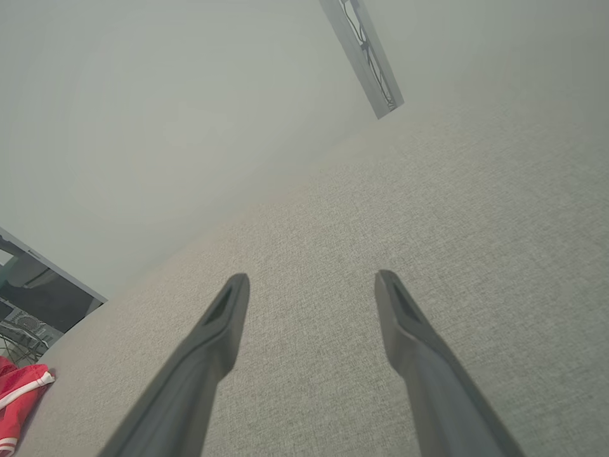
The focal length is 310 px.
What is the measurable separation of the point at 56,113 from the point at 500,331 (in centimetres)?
82.3

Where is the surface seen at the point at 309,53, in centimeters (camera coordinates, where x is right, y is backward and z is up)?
(1.1, -63.4, 35.9)

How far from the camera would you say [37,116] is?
62.5cm

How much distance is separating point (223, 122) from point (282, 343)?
574mm

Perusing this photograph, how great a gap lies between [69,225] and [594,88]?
96.3cm

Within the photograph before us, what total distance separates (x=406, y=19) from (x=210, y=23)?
0.389 m

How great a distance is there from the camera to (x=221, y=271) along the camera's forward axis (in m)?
0.365

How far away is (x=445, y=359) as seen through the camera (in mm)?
74

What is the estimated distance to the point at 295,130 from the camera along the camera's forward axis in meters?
0.710

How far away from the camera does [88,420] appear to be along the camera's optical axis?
31.8 cm

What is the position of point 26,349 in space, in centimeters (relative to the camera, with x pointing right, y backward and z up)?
(-102.4, -112.4, -44.6)

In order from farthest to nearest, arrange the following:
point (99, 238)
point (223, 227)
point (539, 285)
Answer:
point (99, 238)
point (223, 227)
point (539, 285)

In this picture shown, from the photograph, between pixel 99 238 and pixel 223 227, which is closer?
pixel 223 227

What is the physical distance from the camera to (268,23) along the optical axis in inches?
23.59

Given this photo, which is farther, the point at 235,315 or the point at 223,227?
the point at 223,227

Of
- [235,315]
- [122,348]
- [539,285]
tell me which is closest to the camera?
[235,315]

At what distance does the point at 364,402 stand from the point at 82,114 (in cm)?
75.4

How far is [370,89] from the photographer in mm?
682

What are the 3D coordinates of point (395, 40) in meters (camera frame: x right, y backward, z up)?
(0.189, -0.636, 0.390)

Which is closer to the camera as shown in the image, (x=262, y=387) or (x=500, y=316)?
(x=500, y=316)

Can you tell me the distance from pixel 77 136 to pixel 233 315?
767mm

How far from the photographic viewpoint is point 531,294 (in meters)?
0.169

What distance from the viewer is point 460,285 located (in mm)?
194
